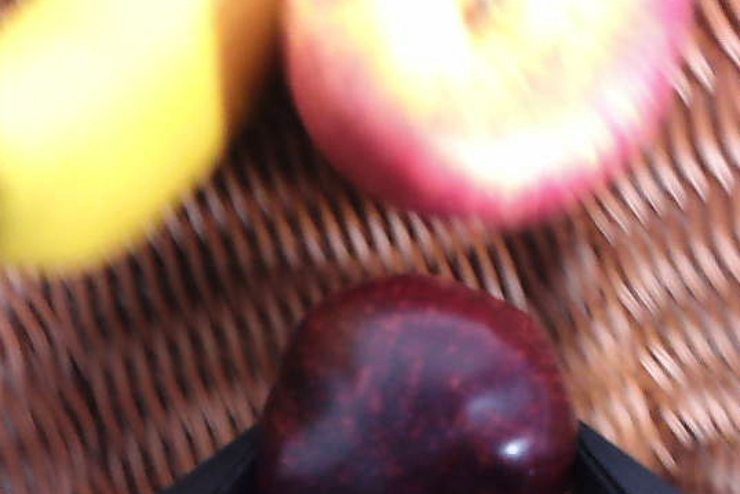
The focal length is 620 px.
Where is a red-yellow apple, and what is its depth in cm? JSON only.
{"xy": [482, 87], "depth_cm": 9.7}
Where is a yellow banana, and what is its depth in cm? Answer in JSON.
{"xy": [112, 84], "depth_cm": 9.7}
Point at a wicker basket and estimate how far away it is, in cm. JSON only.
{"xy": [688, 291], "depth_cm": 14.3}
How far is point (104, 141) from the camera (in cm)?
9.7
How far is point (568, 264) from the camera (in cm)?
16.5
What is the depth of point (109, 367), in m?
0.152
